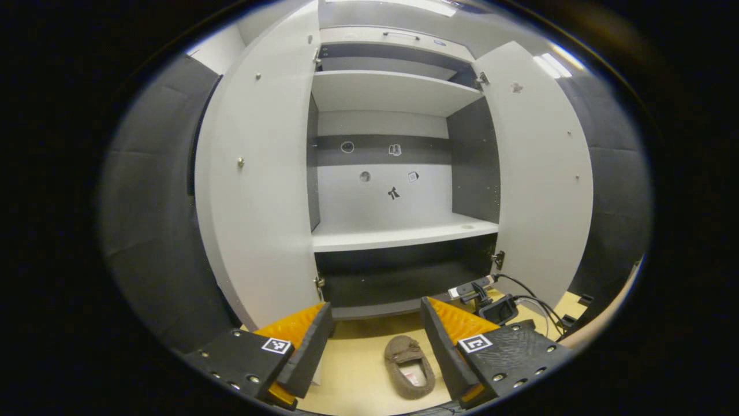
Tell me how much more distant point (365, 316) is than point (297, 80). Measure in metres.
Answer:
0.166 m
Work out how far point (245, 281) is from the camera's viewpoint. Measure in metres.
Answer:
0.102 m
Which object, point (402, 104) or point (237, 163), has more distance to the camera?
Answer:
Point (402, 104)
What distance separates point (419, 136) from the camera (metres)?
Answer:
0.578 m
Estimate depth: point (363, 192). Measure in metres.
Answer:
0.585 m
